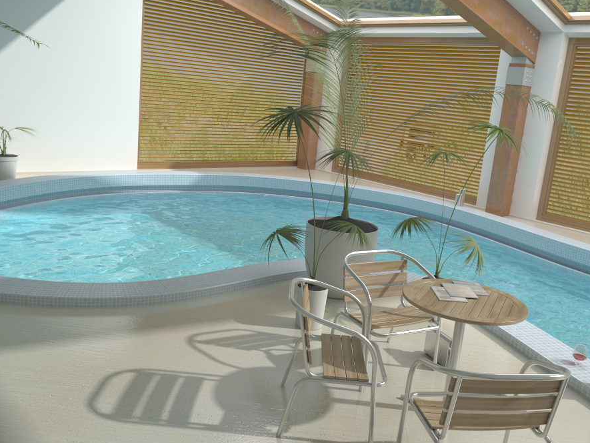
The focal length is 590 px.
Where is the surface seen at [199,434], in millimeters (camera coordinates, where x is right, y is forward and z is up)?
(-495, 3082, -1107)

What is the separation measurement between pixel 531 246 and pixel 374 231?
14.7 feet

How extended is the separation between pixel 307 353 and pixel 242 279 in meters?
2.34

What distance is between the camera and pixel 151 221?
857 centimetres

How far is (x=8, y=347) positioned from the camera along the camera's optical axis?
12.6 ft

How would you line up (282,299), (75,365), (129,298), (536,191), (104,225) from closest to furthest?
(75,365), (129,298), (282,299), (104,225), (536,191)

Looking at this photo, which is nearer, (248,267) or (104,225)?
(248,267)

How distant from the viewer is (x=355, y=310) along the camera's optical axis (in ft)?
16.5

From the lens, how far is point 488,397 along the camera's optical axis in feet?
8.30

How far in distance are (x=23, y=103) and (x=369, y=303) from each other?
26.5ft

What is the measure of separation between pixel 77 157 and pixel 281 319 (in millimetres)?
7079

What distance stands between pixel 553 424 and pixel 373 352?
136cm

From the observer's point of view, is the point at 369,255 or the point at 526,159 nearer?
the point at 369,255

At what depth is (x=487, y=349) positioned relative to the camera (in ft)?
14.7

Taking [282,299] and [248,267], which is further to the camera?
[248,267]

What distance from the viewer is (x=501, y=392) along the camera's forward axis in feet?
8.28

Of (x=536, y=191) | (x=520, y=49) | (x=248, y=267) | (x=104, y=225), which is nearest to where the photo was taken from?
(x=248, y=267)

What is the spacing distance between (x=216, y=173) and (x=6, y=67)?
12.7 ft

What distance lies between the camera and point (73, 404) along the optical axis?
3.26 m

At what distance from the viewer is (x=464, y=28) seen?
34.7ft

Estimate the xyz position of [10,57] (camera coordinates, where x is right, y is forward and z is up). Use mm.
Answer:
(-4464, 9380, 2578)

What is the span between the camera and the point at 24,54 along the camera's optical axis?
374 inches

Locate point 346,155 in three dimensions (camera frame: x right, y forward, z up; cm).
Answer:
(36, 413, 46)
